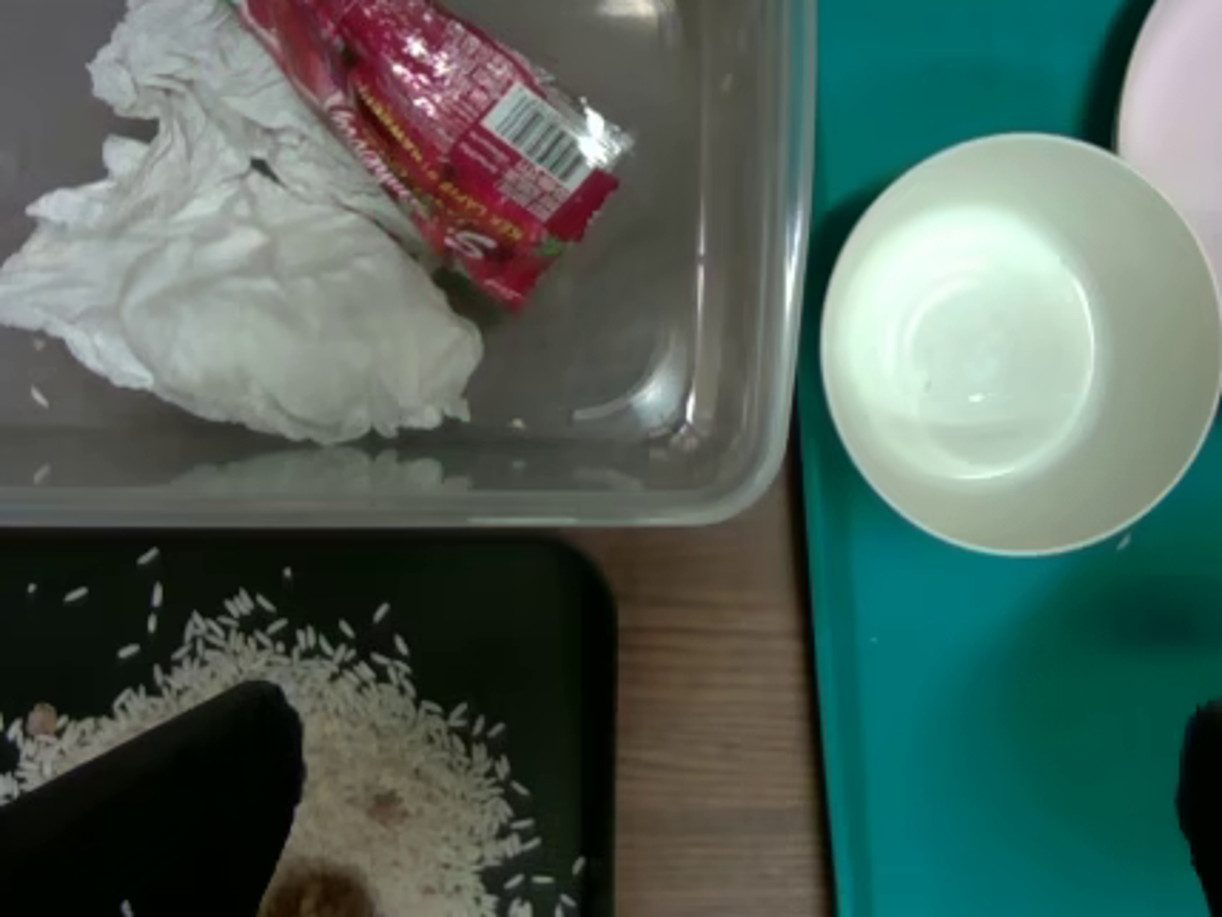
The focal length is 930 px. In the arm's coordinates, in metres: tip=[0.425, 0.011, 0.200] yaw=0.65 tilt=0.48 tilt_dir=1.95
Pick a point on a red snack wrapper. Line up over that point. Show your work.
Red snack wrapper: at (414, 86)
Going straight down, the gripper lands at: (652, 518)
Offset right in the image ~ -0.067 m
Offset up in the image ~ 0.121 m
Image right, in the arm's axes = (cos(yaw), sin(yaw)) = (cos(0.65), sin(0.65)) = (0.796, 0.605)
Image up, in the arm's axes = (-sin(yaw), cos(yaw)) = (-0.605, 0.796)
Move = offset right * image right + offset up * image up = -0.067 * (0.796, 0.605) + 0.121 * (-0.605, 0.796) = (-0.127, 0.056) m
Goal = tip + move = (0.425, 0.011) + (-0.127, 0.056) = (0.298, 0.067) m
Length of the move = sqrt((-0.127)**2 + 0.056**2) = 0.139 m
Lined up already (within 0.02 m)? 0.139 >= 0.02, so no
